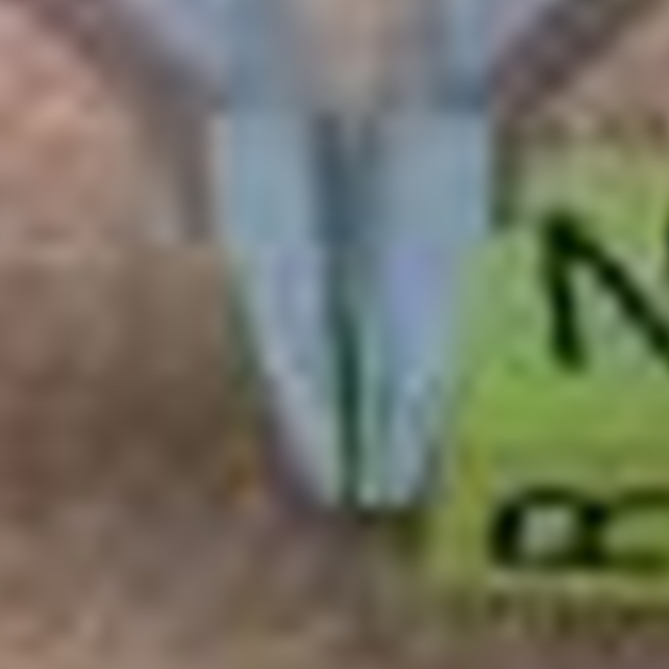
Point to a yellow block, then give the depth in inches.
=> (611, 416), 9.5 in
